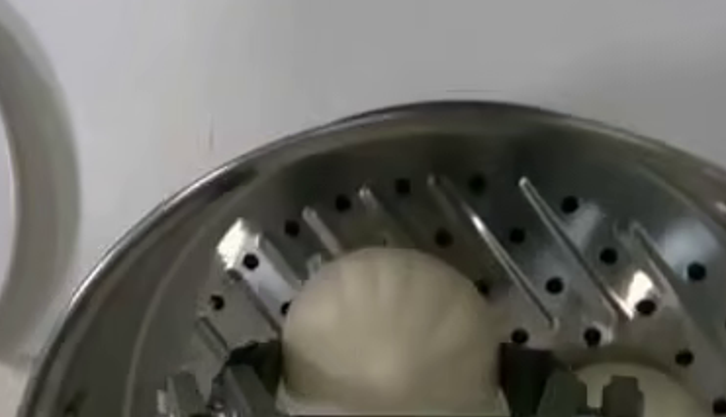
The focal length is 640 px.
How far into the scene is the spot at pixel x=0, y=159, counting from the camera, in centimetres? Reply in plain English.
Seen from the camera, the spot at pixel x=0, y=159 lies at a depth of 40.8 centimetres.
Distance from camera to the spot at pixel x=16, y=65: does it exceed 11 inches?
Yes.
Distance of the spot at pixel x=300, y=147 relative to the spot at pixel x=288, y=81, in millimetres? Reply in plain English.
The spot at pixel x=288, y=81 and the spot at pixel x=300, y=147 are 224 millimetres apart.
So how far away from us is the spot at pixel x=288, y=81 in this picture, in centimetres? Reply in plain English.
The spot at pixel x=288, y=81 lies at roughly 39.4 centimetres from the camera.
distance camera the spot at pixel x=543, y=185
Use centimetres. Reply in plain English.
The spot at pixel x=543, y=185 is at a depth of 24.6 centimetres.
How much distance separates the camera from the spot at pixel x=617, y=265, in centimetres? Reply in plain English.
The z-distance from the camera to the spot at pixel x=617, y=265 is 24.7 centimetres.
